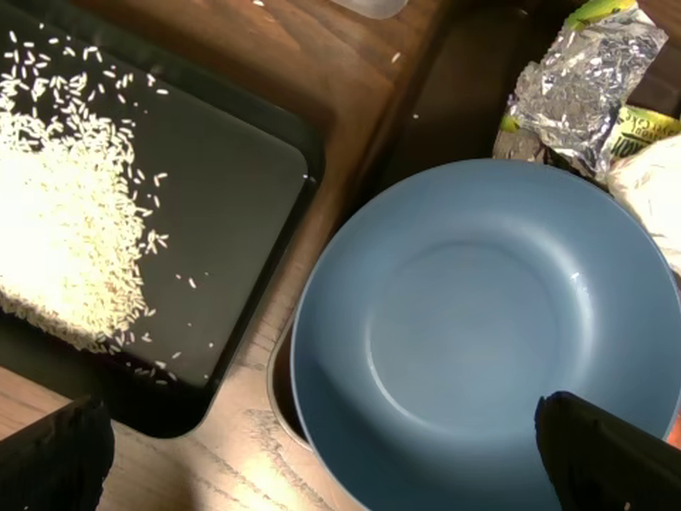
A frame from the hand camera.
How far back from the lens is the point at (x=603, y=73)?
Estimated at 23.6 centimeters.
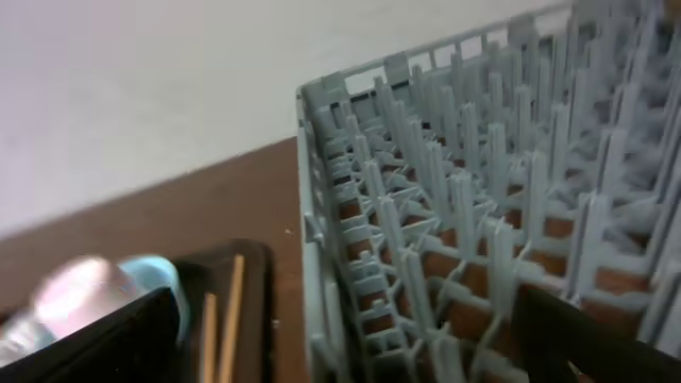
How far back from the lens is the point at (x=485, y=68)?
Estimated at 47.6 centimeters.
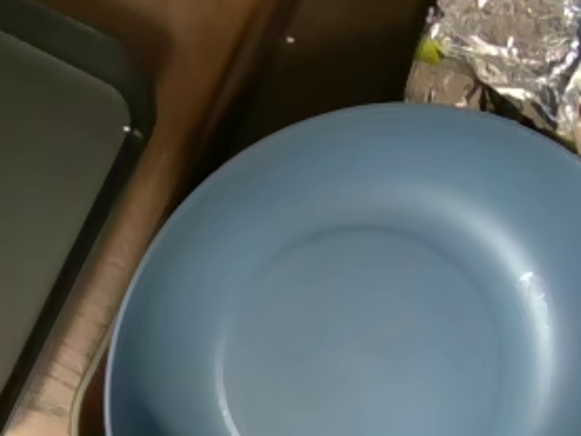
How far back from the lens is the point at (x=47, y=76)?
Estimated at 25.9 centimeters.
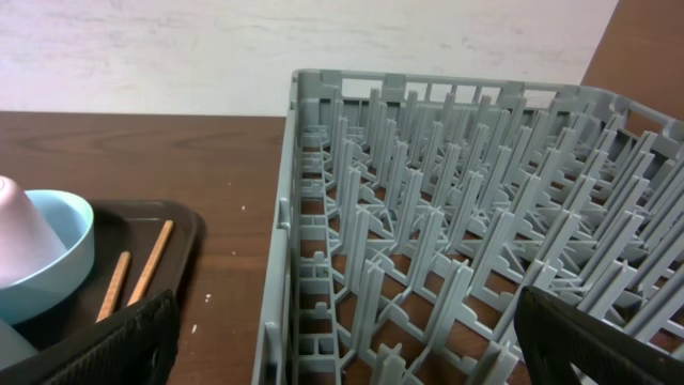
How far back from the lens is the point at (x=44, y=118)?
Estimated at 52.3 centimeters.
